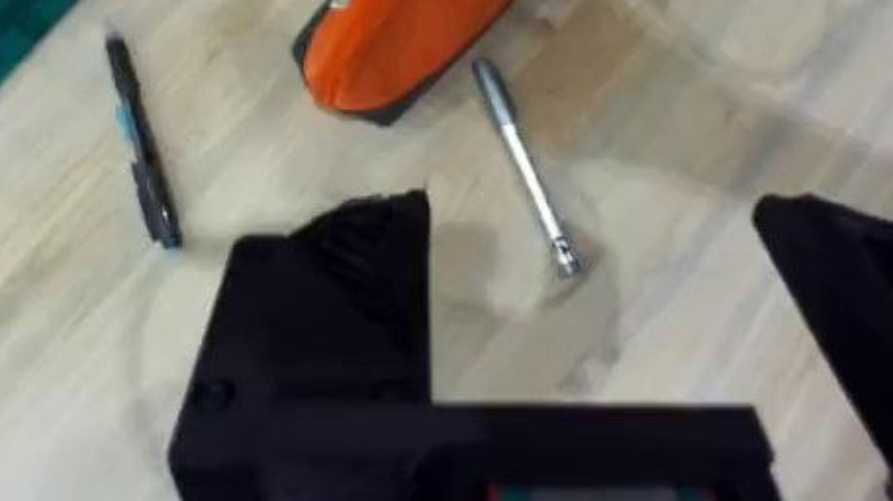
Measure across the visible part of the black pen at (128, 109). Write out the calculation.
True size ≈ 13.1 cm
Edges: (106, 34), (170, 248)
Apparent size = √((170 − 106)² + (248 − 34)²) = 223 px
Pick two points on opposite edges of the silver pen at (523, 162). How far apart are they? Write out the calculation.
True size ≈ 14.0 cm
Edges: (480, 59), (571, 274)
Apparent size = √((571 − 480)² + (274 − 59)²) = 233 px
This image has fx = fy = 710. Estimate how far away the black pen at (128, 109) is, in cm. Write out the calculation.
Distance from the camera = focal length × true size ÷ apparent size = 710 × 13.1 ÷ 223 = 41.7 cm
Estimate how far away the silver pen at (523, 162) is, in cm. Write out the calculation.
Distance from the camera = focal length × true size ÷ apparent size = 710 × 14.0 ÷ 233 = 42.7 cm
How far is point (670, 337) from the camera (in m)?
0.43
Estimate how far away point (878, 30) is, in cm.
48.1
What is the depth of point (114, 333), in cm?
39.2
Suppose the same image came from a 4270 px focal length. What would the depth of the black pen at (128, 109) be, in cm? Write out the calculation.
Distance from the camera = focal length × true size ÷ apparent size = 4270 × 13.1 ÷ 223 = 250.8 cm
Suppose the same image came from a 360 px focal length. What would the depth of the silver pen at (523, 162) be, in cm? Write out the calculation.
Distance from the camera = focal length × true size ÷ apparent size = 360 × 14.0 ÷ 233 = 21.6 cm
